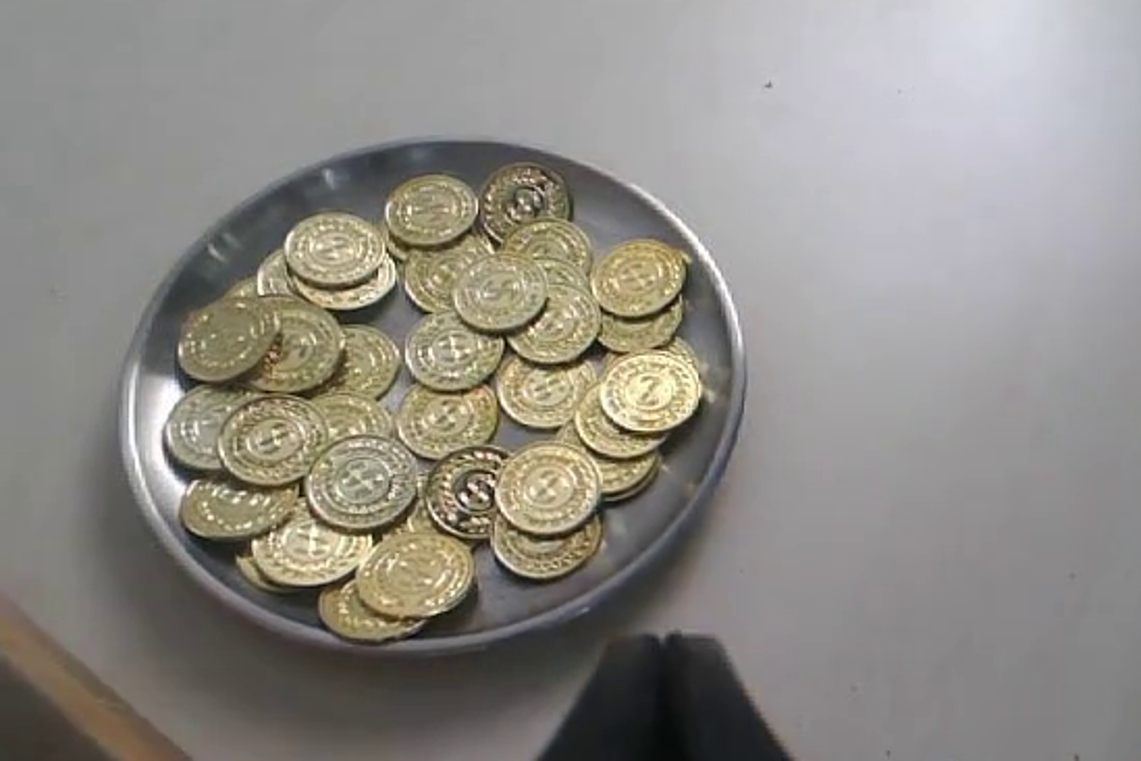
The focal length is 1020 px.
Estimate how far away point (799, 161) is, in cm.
40.2
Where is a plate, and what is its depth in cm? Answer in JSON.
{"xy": [616, 213], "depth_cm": 37.9}
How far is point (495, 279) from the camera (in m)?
0.362
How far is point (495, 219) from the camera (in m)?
0.375
